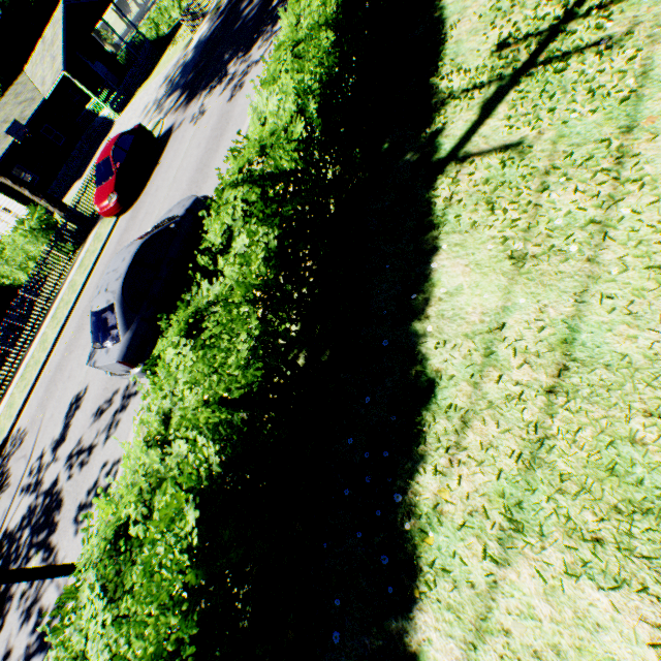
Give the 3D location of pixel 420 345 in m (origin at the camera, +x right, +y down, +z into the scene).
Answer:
(1.14, 0.19, 4.18)

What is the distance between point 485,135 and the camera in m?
4.96

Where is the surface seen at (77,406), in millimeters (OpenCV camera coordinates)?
(-7211, 2168, 9438)

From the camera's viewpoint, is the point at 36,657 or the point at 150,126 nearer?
the point at 36,657

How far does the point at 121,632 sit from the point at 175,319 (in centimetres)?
274

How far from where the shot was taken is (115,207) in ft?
47.9

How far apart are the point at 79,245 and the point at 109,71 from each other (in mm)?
30459

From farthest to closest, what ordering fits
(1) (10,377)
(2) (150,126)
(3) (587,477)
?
(2) (150,126) → (1) (10,377) → (3) (587,477)

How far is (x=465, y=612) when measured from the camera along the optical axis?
2912 millimetres

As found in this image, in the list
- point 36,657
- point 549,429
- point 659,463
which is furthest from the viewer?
point 36,657

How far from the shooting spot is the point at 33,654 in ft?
20.0

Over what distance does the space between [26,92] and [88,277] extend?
31009mm

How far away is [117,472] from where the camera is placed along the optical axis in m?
6.96

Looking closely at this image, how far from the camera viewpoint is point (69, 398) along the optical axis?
1003 cm

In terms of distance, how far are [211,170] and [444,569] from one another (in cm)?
1209

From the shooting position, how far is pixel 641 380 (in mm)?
2863

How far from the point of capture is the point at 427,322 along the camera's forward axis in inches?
168

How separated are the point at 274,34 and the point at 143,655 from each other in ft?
58.9

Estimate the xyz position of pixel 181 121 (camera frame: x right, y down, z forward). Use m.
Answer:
(-7.32, -10.26, 16.22)

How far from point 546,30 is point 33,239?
68.0ft

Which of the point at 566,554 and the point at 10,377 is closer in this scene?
the point at 566,554

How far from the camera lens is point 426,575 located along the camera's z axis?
318 cm

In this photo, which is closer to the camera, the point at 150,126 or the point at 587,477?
the point at 587,477
